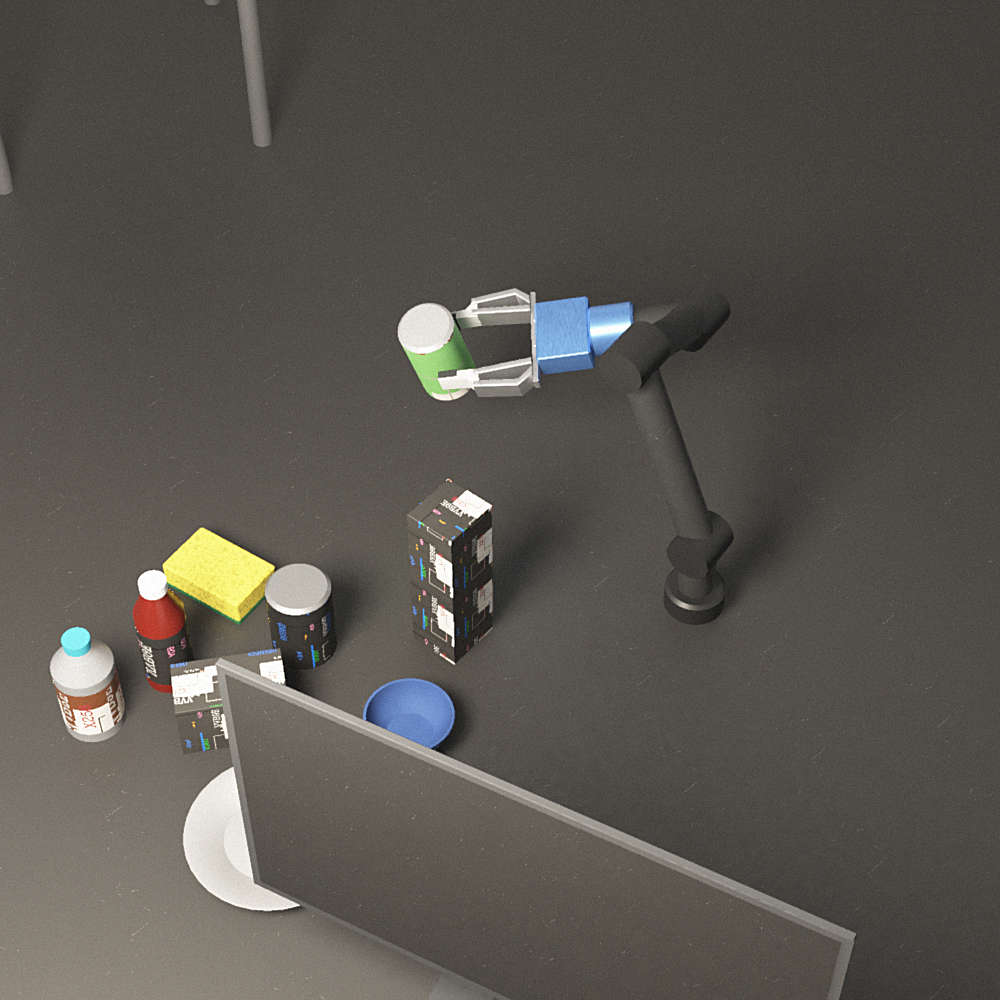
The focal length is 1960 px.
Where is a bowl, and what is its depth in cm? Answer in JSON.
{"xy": [412, 711], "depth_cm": 220.1}
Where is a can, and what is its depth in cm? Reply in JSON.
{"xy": [301, 616], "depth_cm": 216.9}
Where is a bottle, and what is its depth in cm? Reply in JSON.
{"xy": [88, 687], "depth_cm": 210.8}
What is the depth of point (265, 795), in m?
1.771
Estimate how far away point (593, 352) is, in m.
2.250
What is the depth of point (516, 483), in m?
2.441
